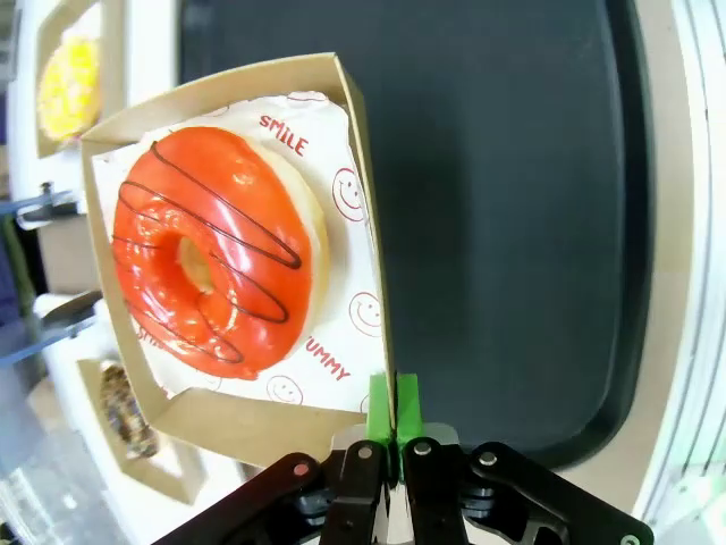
Am I right that the black tray at (511, 227) is closer to the camera than the red-glazed donut at (217, 251), or not? No
Check whether the distance from the camera to the surface at (592, 514) exceeds 4.1 centimeters. Yes
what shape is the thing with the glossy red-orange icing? a ring with a hole
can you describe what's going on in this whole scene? a gripper with green tips is holding the edge of an open cardboard box that has a red-orange glazed donut with dark drizzle inside, on printed paper. a big black tray is next to it. off to the left there are two more open boxes, one with something yellow-topped and one with something dark and speckled on top.
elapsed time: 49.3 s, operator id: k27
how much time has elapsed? 49.3 s
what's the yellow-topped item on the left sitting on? an open cardboard box on a white surface
